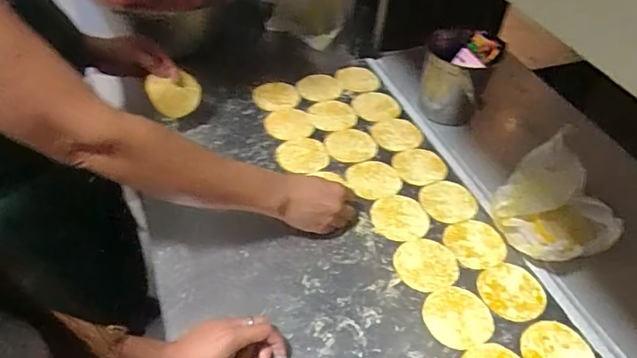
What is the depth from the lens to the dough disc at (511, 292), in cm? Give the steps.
Opposite edges: (477, 292), (545, 292)
Real size across the view ≈ 9.0 cm
Size in the image = 545 - 477 = 68 px
Focal length ≈ 490 px
Distance = focal length × real size / size in the image = 490 × 9.0 / 68 = 64.9 cm
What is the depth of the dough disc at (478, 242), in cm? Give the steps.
Opposite edges: (443, 244), (506, 244)
Real size across the view ≈ 8.9 cm
Size in the image = 506 - 443 = 63 px
Distance = focal length × real size / size in the image = 490 × 8.9 / 63 = 69.2 cm
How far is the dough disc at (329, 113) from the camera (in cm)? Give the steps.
Opposite edges: (310, 119), (354, 111)
Real size across the view ≈ 8.0 cm
Size in the image = √((354 - 310)² + (119 - 111)²) = 45 px
Distance = focal length × real size / size in the image = 490 × 8.0 / 45 = 87.1 cm
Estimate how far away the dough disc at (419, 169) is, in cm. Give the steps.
Opposite edges: (391, 165), (447, 166)
Real size across the view ≈ 9.1 cm
Size in the image = √((447 - 391)² + (166 - 165)²) = 56 px
Distance = focal length × real size / size in the image = 490 × 9.1 / 56 = 79.6 cm
